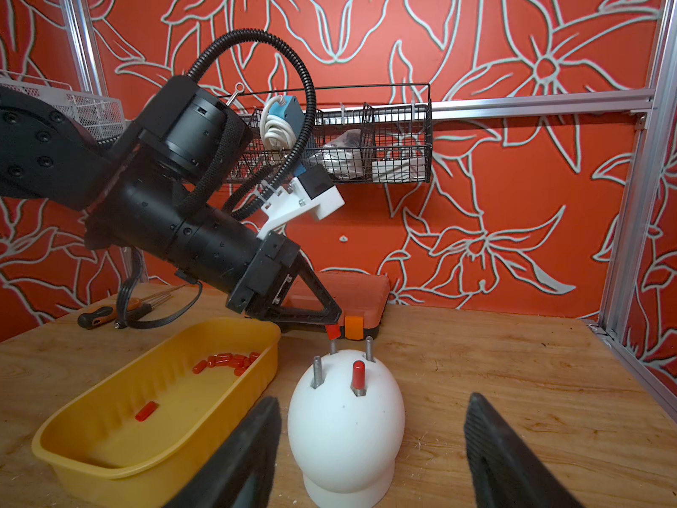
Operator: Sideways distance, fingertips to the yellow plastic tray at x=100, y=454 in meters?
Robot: left: 0.315
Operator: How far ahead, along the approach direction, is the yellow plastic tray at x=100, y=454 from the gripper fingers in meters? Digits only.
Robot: 0.128
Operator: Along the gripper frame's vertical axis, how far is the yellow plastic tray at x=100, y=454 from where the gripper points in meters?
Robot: down: 0.257
